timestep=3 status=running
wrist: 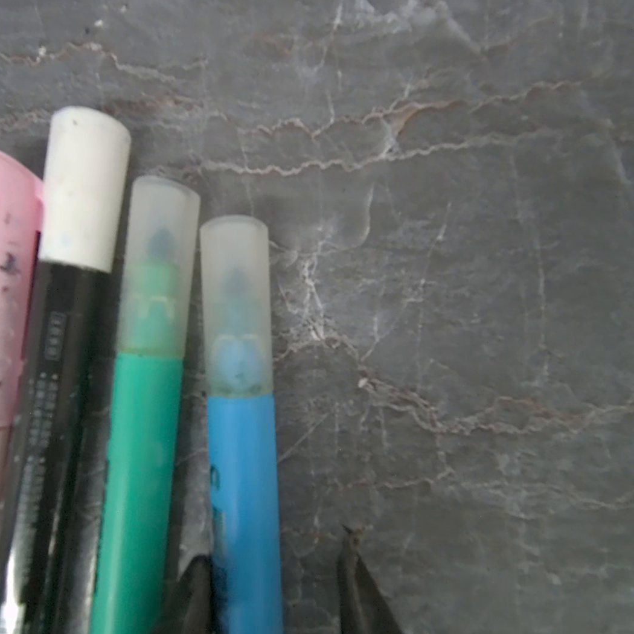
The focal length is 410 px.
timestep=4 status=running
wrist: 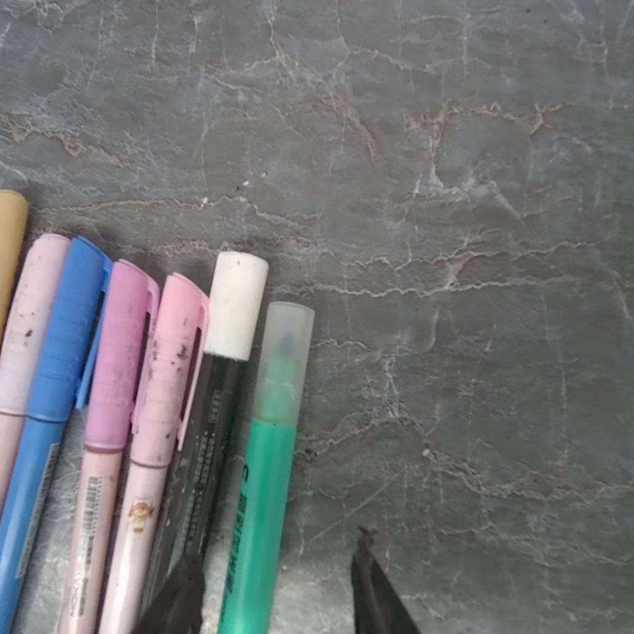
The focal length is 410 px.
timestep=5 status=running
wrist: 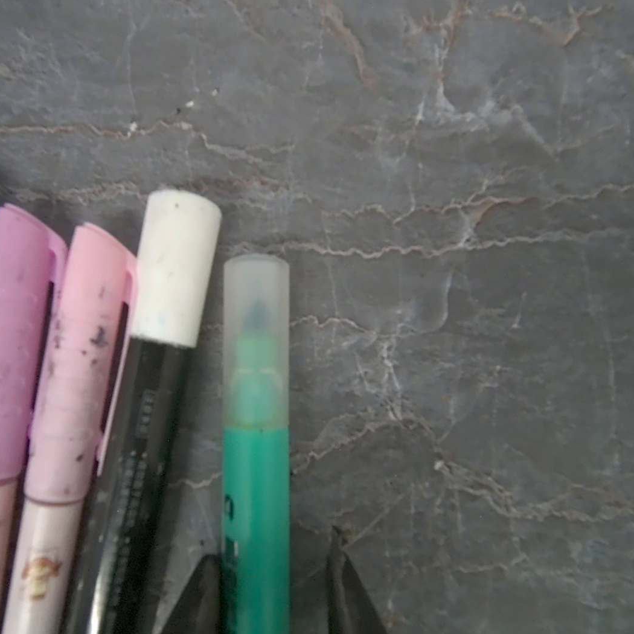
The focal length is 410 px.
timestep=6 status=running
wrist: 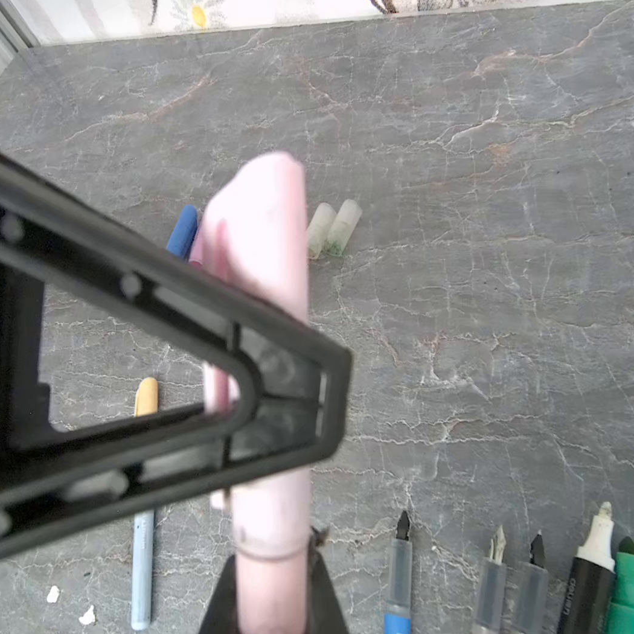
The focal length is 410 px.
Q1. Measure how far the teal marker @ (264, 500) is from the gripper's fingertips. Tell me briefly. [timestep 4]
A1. I estimate 3 cm.

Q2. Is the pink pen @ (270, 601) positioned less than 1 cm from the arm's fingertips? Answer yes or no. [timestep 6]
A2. no

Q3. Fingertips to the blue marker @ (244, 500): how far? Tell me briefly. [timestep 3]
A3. I'd put it at 2 cm.

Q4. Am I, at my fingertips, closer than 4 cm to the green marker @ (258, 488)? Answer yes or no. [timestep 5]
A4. yes

